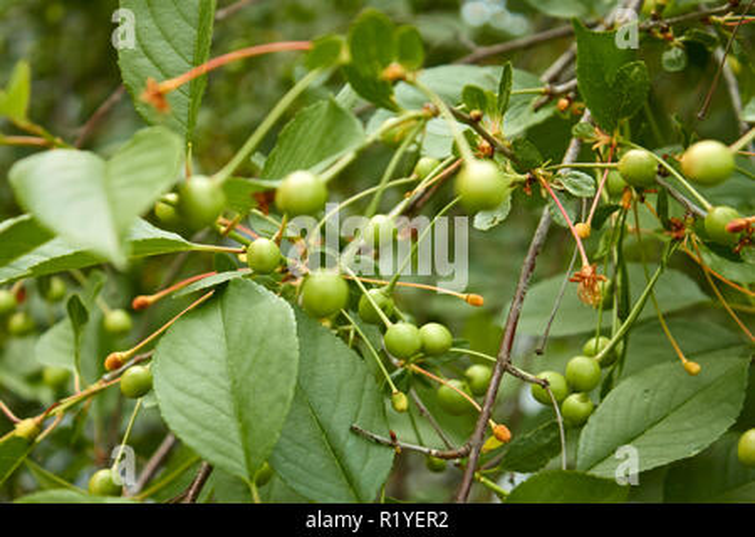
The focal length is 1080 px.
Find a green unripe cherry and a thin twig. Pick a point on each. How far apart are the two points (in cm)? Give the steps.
Green unripe cherry: at (200, 202), depth ≈ 20.6 cm
Thin twig: at (510, 336), depth ≈ 26.7 cm
Offset across the image ≈ 7.3 cm
Depth offset = 26.7 - 20.6 = 6.1 cm
Total distance = √(offset across the image² + depth offset²) = √(7.3² + 6.1²) = 9.5 cm
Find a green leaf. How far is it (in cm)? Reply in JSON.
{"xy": [230, 376], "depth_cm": 24.7}
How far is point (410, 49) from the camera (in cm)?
22.6
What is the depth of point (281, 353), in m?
0.240
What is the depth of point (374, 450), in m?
0.262
